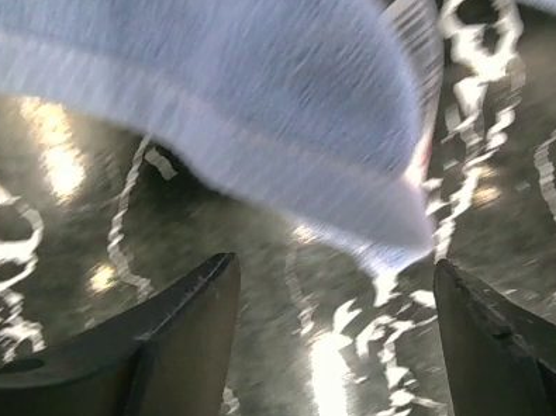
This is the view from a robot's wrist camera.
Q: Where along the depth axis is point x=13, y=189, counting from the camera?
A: ~6.4 inches
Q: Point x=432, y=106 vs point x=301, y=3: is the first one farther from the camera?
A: yes
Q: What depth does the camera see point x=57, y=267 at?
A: ~6.9 inches
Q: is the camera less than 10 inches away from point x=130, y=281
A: yes
